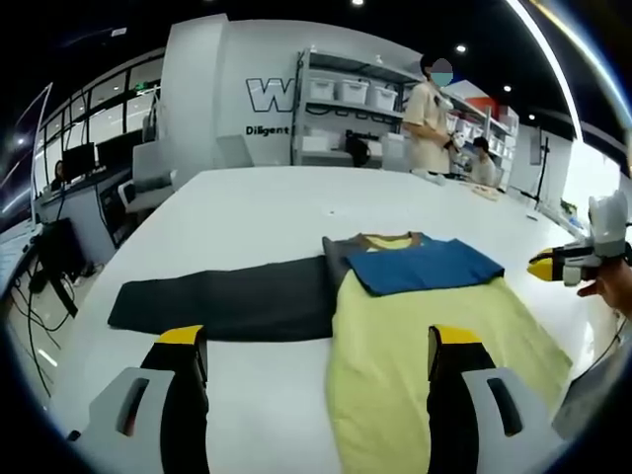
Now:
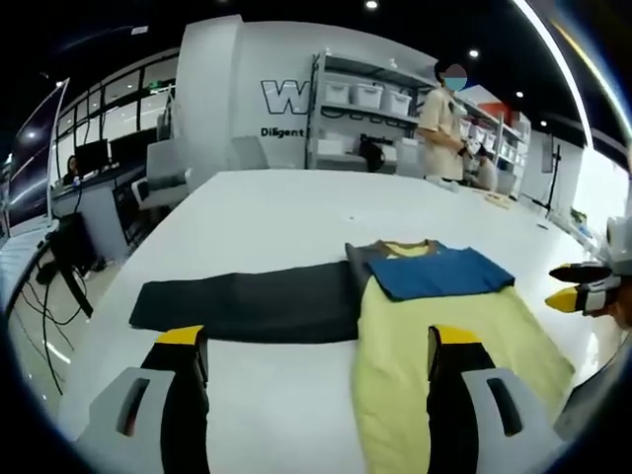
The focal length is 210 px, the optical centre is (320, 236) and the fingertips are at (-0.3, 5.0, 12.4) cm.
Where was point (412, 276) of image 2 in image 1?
[394, 269]
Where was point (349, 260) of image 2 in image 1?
[325, 254]
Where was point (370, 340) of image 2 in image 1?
[346, 337]
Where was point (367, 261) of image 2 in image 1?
[346, 255]
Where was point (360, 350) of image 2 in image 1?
[335, 348]
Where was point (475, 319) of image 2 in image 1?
[463, 312]
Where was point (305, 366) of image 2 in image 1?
[279, 365]
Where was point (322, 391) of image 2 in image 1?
[295, 391]
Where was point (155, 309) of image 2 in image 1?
[134, 309]
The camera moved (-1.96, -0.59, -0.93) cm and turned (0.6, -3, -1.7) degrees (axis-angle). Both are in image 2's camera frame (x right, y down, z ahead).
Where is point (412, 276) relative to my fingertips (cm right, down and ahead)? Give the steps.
In image 1: (394, 269)
Lens distortion: small
Corrected for the turn = (394, 269) rotated by (-0.6, 3, 1.7) degrees = (406, 274)
Parallax in x = 406 - 412 = -6 px, too small to triangulate
Depth by eye ~ 30.2 cm
Right of the camera ~ 14.3 cm
Down from the camera ~ 6.1 cm
From the fingertips = (right, down, depth) - fingertips = (14.3, 6.1, 30.2) - (-0.3, 5.0, 12.4) = (14.6, 1.1, 17.8) cm
Is that point where the fingertips would close? no
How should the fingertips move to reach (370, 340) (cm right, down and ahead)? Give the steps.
In image 1: (346, 337)
Lens distortion: too large to triangulate
Depth by eye ~ 19.3 cm
Right of the camera ~ 5.1 cm
Down from the camera ~ 10.6 cm
From the fingertips = (right, down, depth) - fingertips = (5.1, 10.6, 19.3) - (-0.3, 5.0, 12.4) = (5.4, 5.6, 6.9) cm
Is that point where the fingertips would close? no
